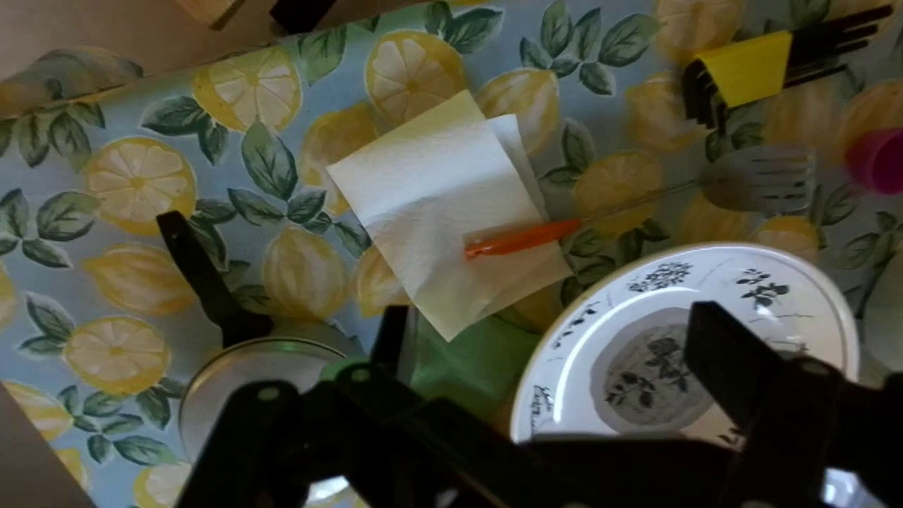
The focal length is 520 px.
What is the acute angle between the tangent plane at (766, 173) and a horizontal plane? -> 25°
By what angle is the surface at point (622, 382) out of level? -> 2°
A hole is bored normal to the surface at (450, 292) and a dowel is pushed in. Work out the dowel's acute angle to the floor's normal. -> 26°
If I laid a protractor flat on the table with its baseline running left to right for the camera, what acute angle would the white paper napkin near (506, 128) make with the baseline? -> 61°
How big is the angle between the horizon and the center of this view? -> 68°
